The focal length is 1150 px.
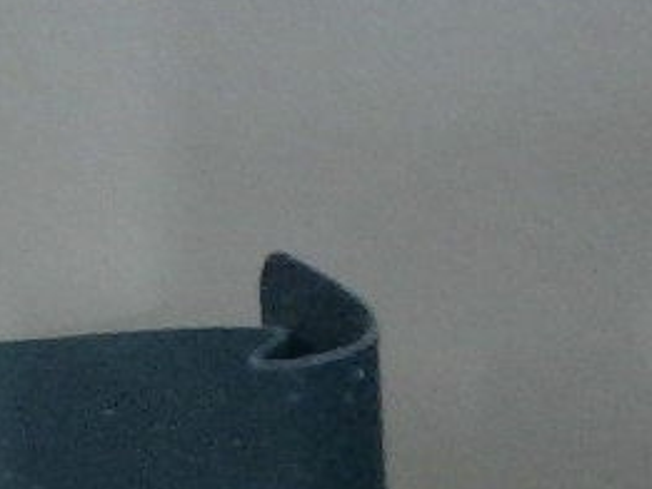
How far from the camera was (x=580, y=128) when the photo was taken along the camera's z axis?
20.0cm

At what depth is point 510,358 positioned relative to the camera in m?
0.20

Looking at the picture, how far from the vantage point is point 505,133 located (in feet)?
0.66

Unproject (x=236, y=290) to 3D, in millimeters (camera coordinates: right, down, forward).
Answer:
(-17, 9, 212)

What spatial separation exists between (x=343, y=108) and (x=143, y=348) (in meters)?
0.06

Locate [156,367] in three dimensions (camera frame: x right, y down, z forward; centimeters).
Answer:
(-3.0, 2.2, 20.4)

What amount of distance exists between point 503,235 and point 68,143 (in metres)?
0.08

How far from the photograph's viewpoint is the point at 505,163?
20.2 centimetres

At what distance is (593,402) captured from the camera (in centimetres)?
20.3

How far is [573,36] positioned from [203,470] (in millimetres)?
98

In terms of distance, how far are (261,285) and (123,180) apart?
1.29 inches

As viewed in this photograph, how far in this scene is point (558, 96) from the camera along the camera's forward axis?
0.656ft

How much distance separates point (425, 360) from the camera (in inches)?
8.15

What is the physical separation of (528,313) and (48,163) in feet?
0.30

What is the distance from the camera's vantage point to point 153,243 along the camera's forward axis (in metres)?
0.21

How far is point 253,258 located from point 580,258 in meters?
0.06

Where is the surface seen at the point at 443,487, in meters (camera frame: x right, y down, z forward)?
(0.021, 0.044, 0.208)

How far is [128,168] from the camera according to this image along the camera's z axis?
0.21 m
